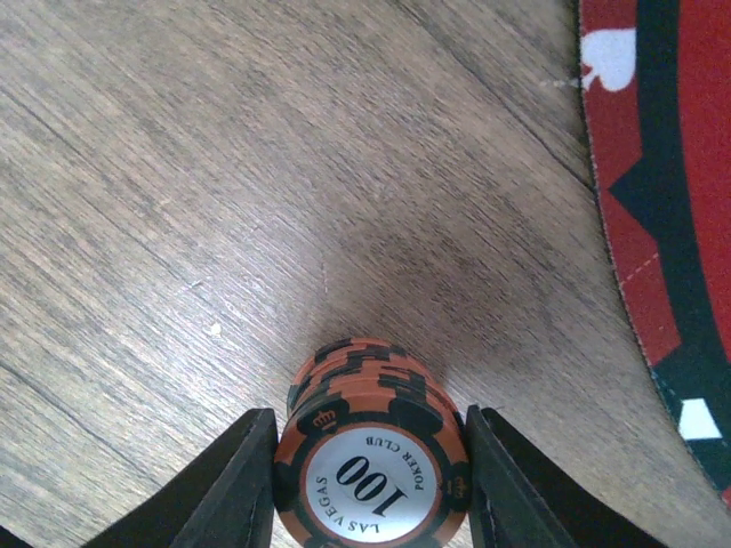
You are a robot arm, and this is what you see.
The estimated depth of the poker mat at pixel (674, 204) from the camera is 11 centimeters.
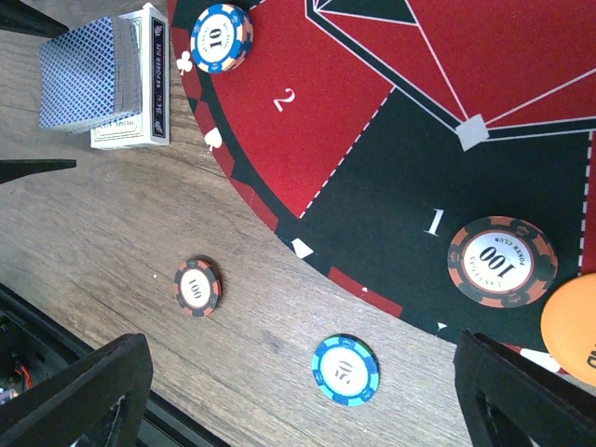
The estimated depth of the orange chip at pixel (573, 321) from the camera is 15 centimeters.
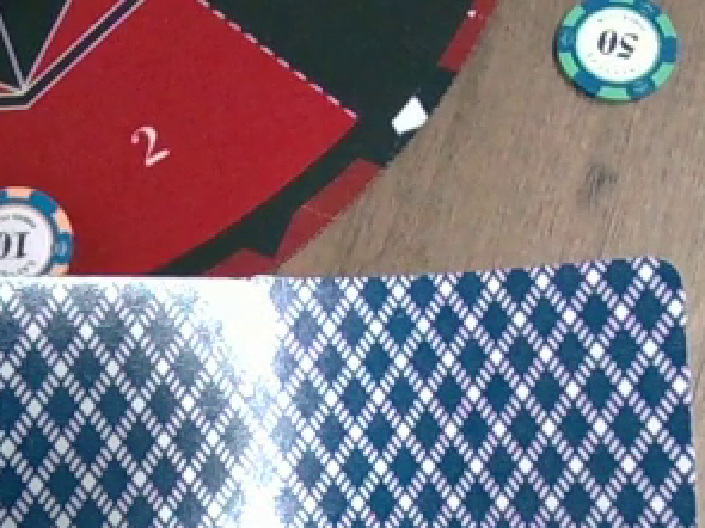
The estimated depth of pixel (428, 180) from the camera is 31 centimeters.
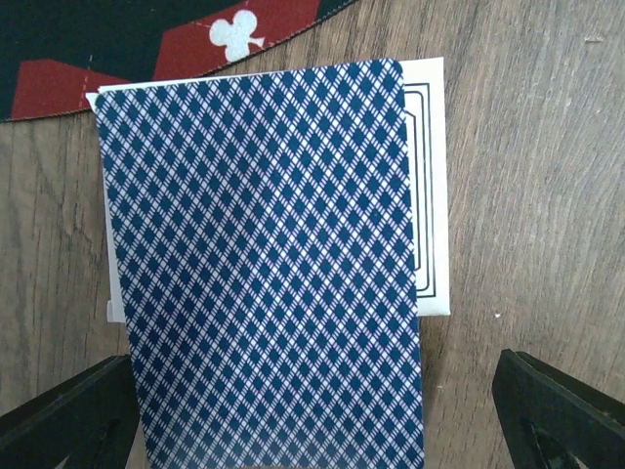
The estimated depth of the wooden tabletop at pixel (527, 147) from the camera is 11 centimeters.
